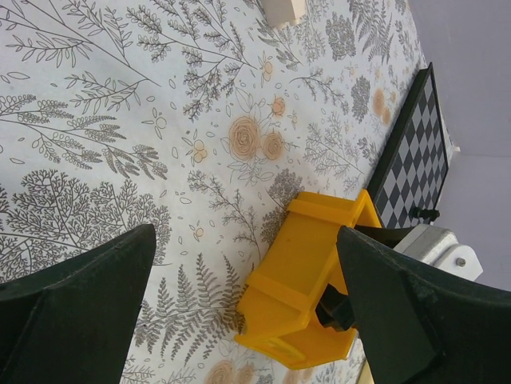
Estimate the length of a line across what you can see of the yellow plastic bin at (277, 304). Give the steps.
Actual span ≈ 18.3 cm
Edge pixels: (286, 365), (325, 195)
Apparent span = √((325 - 286)² + (365 - 195)²) = 174 px
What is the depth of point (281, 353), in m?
0.316
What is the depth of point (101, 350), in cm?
9.5
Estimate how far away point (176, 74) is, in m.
0.226
